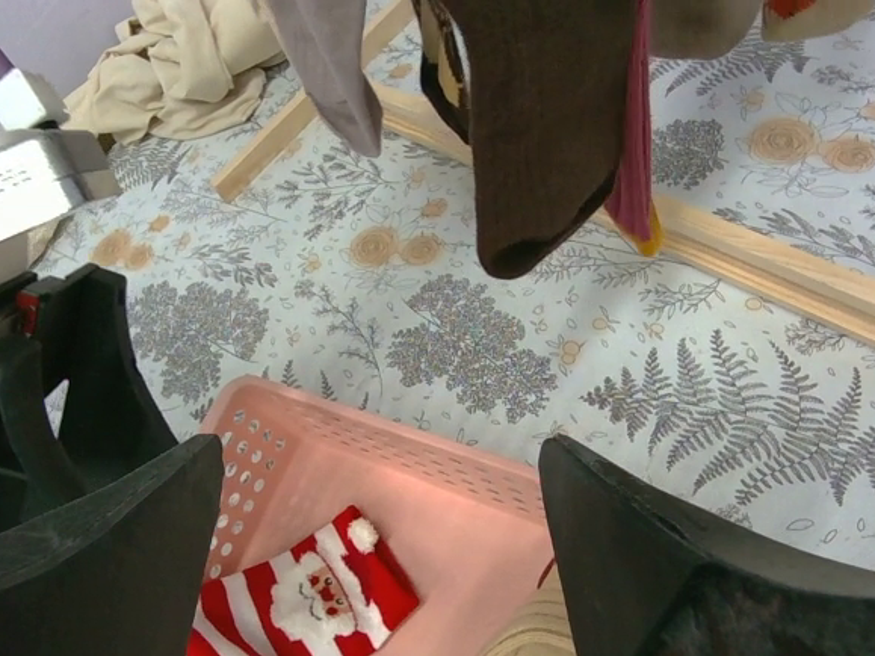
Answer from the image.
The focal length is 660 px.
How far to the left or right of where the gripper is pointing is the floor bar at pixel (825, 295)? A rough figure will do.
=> 24 cm to the right
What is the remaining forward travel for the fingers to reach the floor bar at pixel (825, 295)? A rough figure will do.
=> around 17 cm
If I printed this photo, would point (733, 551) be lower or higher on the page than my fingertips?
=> lower
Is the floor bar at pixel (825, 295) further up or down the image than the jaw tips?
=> up
